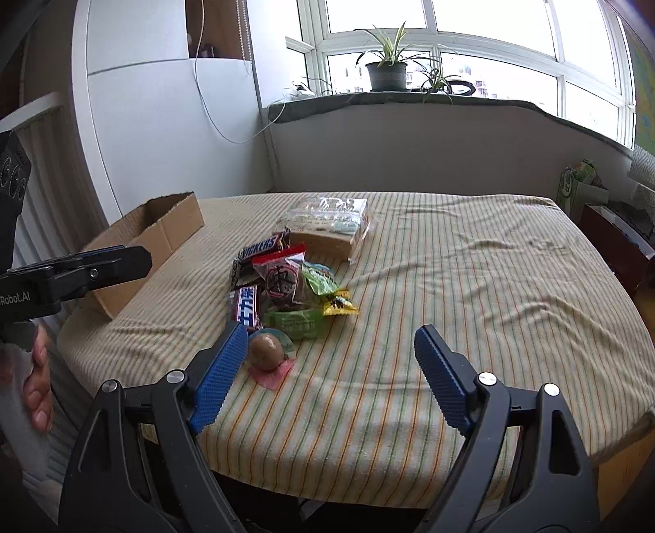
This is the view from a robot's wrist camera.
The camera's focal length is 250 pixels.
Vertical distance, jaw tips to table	55 mm
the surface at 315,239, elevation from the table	21 mm
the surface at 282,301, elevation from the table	17 mm
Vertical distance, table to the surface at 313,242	17 mm
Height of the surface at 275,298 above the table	20 mm
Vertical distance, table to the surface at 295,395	0 mm
